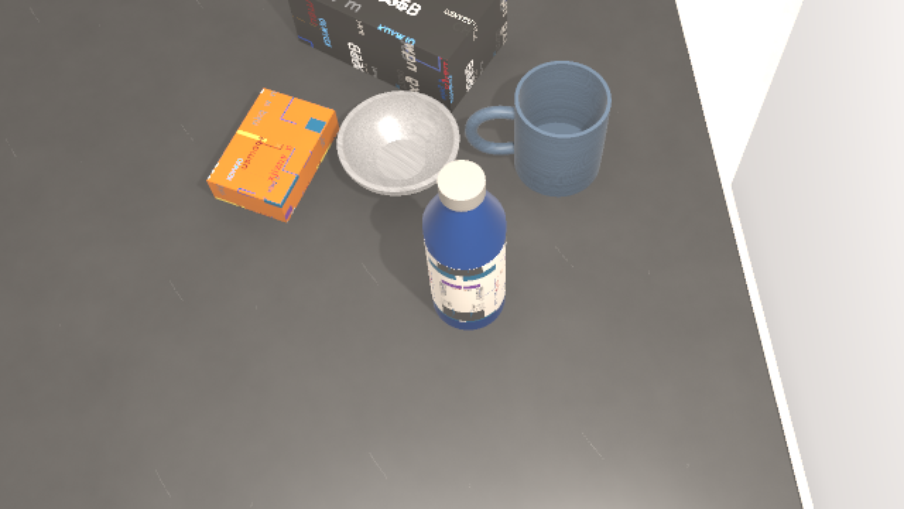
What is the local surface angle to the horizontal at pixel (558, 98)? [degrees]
90
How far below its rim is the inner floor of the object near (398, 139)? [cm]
2.8
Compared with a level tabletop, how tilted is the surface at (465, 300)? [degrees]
90
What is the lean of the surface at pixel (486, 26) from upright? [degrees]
0
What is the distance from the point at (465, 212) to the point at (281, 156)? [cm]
23.1
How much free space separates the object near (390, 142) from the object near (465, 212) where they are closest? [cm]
6.1
